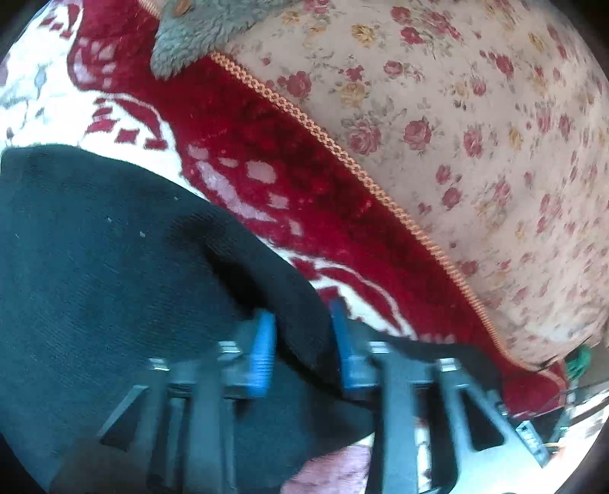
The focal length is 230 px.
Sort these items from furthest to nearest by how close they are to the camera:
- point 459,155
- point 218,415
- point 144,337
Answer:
1. point 459,155
2. point 144,337
3. point 218,415

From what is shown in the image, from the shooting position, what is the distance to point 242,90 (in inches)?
6.64

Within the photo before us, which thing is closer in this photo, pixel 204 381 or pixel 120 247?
pixel 204 381

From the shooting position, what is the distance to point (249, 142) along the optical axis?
181 millimetres

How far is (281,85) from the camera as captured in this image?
0.168m

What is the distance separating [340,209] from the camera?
19.9 centimetres

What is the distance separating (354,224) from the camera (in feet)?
0.660

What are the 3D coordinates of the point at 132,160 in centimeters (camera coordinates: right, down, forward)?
(-12.1, -6.3, 12.7)

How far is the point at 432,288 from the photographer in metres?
0.218

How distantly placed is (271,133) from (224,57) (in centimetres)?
9.7

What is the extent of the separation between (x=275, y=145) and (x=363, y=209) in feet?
0.313

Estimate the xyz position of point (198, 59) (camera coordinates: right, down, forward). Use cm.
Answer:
(-9.6, -17.7, 14.9)

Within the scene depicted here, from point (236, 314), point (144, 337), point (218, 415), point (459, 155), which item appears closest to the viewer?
point (218, 415)

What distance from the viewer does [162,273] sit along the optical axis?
0.092 m

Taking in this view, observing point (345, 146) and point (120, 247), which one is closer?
point (120, 247)

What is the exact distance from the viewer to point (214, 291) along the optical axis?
0.102 metres

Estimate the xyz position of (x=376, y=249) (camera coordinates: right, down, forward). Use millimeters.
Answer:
(67, 0, 203)

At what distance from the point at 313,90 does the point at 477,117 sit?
154 mm

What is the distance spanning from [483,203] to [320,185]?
165 mm

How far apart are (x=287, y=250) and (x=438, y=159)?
0.155 meters

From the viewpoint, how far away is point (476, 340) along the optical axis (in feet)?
0.776

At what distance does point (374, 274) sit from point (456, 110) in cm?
17.0

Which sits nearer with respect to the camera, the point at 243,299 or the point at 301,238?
the point at 243,299
